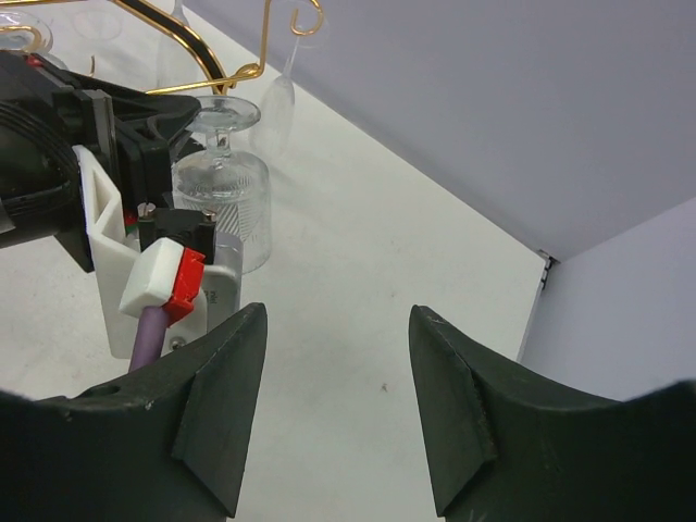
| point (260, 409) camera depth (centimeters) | 53.3 |
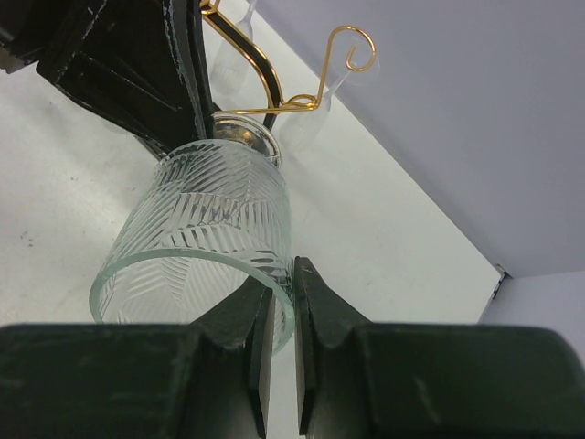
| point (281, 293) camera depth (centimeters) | 11.9 |
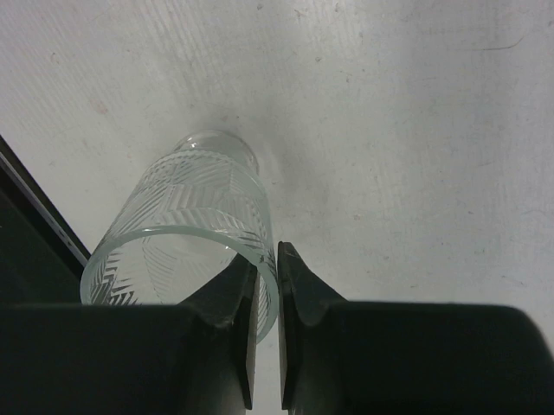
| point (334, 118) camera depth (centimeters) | 19.8 |
